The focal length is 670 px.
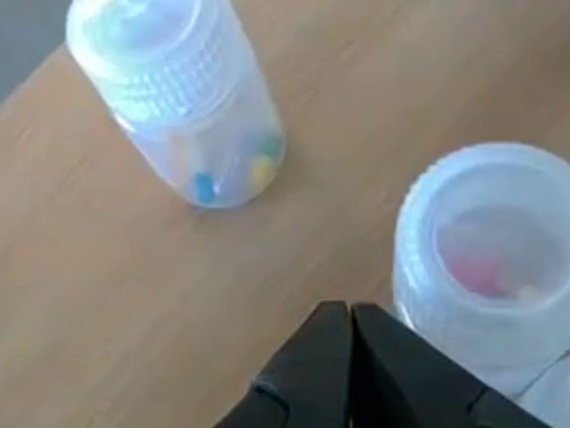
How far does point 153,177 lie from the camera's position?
7.05 inches

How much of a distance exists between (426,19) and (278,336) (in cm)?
9.4

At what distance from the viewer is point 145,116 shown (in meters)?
0.134

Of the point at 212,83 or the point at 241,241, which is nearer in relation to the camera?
the point at 212,83

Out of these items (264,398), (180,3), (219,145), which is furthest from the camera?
(219,145)

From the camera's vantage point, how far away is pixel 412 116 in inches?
6.75

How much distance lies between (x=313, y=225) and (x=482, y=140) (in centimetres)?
4.7

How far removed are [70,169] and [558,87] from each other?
13.1 cm

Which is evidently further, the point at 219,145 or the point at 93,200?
the point at 93,200

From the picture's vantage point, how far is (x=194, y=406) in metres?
0.154

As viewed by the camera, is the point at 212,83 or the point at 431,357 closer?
the point at 431,357

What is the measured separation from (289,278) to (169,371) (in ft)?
0.118

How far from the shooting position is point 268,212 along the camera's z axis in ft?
0.554

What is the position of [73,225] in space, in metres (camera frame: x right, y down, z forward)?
(-0.056, 0.003, 0.179)

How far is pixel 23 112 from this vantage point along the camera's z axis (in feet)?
0.645

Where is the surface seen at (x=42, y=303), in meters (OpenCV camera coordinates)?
(-0.062, 0.023, 0.172)

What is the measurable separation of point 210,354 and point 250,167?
0.046 meters

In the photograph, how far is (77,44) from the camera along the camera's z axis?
0.128 meters

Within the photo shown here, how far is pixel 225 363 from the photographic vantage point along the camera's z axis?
157 mm

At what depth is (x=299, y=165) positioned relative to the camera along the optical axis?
0.172 metres

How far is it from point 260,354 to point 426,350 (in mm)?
76

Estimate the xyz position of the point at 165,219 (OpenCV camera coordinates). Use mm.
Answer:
(-31, 1, 174)

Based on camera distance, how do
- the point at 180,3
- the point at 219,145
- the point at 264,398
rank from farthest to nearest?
the point at 219,145 > the point at 180,3 > the point at 264,398
